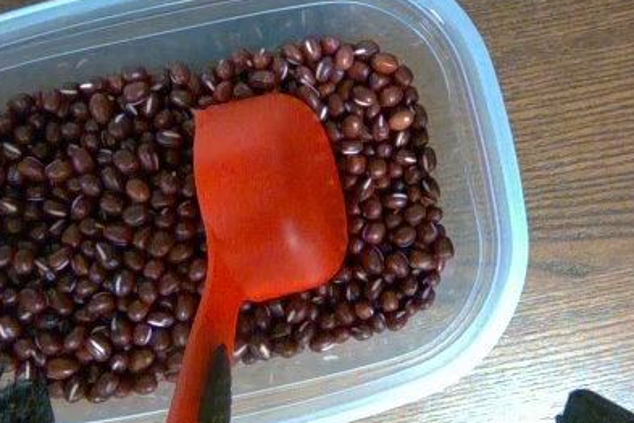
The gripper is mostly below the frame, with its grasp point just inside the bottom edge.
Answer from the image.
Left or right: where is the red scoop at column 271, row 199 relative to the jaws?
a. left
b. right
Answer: a. left
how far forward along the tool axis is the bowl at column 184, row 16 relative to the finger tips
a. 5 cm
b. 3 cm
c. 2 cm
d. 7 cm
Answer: d. 7 cm
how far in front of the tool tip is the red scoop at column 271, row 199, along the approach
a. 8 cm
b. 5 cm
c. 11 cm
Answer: b. 5 cm
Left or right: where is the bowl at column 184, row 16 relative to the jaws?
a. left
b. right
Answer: a. left
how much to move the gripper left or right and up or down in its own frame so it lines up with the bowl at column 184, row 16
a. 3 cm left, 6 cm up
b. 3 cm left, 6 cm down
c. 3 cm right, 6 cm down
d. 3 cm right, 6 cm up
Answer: a. 3 cm left, 6 cm up
